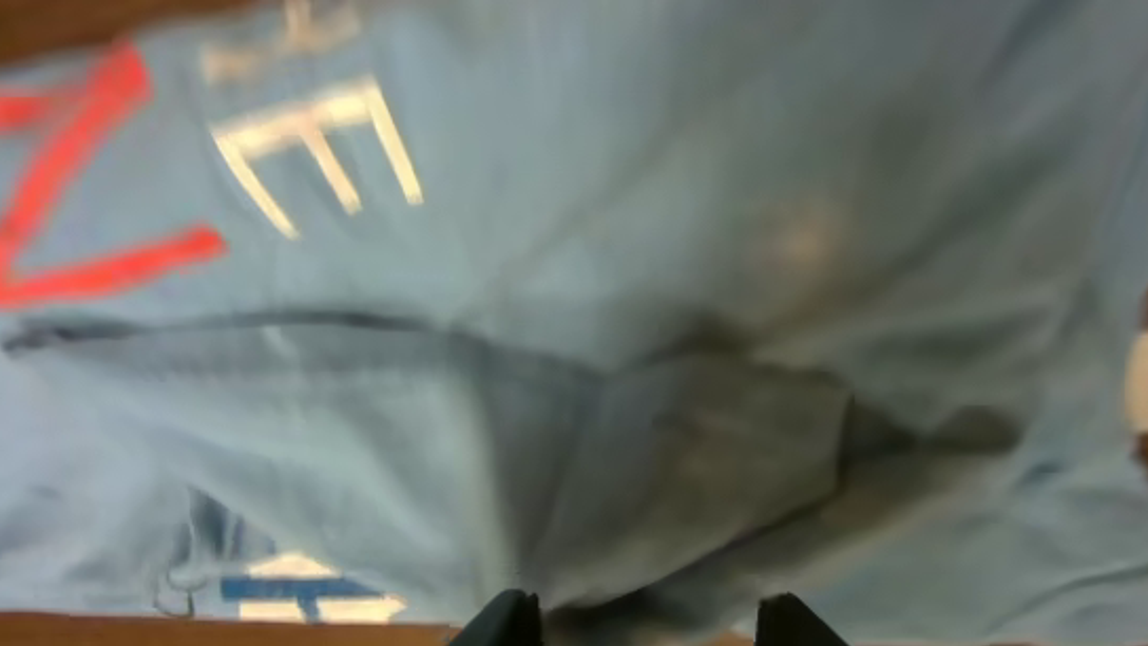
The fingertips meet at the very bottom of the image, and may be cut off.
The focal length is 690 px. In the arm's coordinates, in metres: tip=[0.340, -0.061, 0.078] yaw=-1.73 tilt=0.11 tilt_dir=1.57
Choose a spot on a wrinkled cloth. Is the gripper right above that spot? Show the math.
Wrinkled cloth: pixel (678, 376)
Where the gripper would land: (678, 409)
Offset right in the image ≈ 0.000 m
Offset up in the image ≈ 0.007 m
Image right, in the arm's axes = (cos(yaw), sin(yaw)) = (cos(-1.73), sin(-1.73)) = (-0.159, -0.987)
Image up, in the arm's axes = (-sin(yaw), cos(yaw)) = (0.987, -0.159)
Move = offset right × image right + offset up × image up = 0.000 × (-0.159, -0.987) + 0.007 × (0.987, -0.159) = (0.007, -0.001) m
New position = tip + move = (0.340, -0.061) + (0.007, -0.001) = (0.347, -0.062) m
Length of the move = √(0.007² + (-0.001)²) = 0.007 m
Lined up (within 0.02 m)? 0.007 < 0.02, so yes
